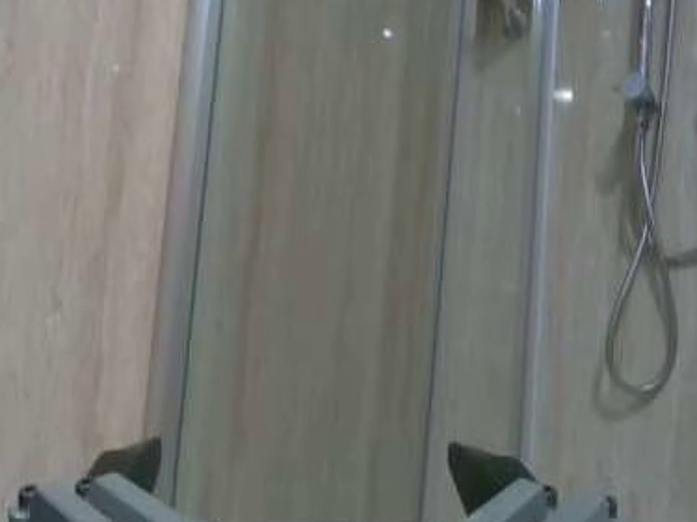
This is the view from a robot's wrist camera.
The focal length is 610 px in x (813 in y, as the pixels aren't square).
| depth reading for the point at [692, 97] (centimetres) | 122 |
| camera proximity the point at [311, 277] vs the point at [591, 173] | point at [311, 277] |
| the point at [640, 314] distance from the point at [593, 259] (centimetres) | 11 |
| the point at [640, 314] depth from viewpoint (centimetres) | 121 |
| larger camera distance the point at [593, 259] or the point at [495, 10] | point at [593, 259] |
